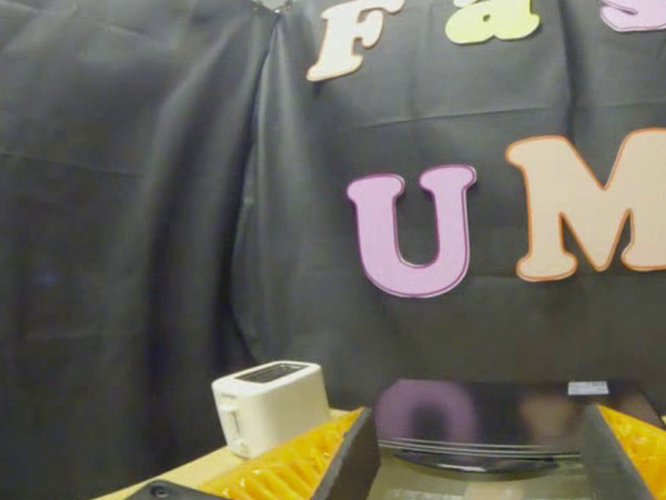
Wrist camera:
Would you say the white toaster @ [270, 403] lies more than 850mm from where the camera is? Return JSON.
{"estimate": false}

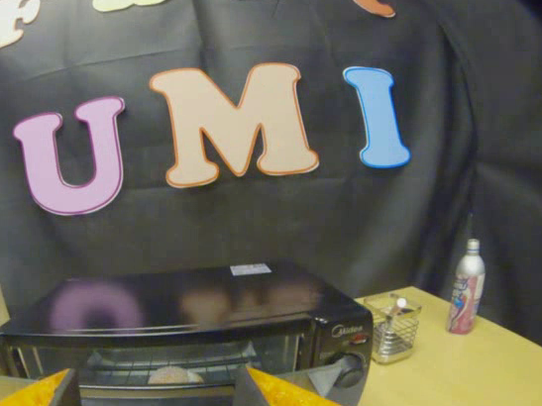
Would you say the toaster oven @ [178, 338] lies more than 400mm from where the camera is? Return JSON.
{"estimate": false}

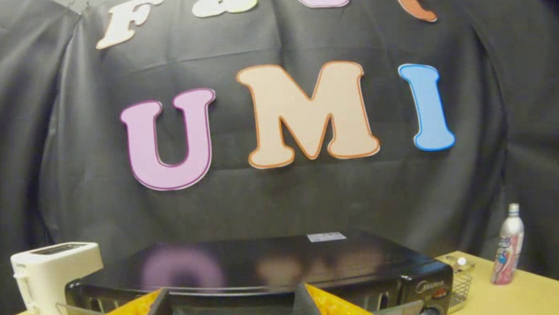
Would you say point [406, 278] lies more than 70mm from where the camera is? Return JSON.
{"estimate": true}

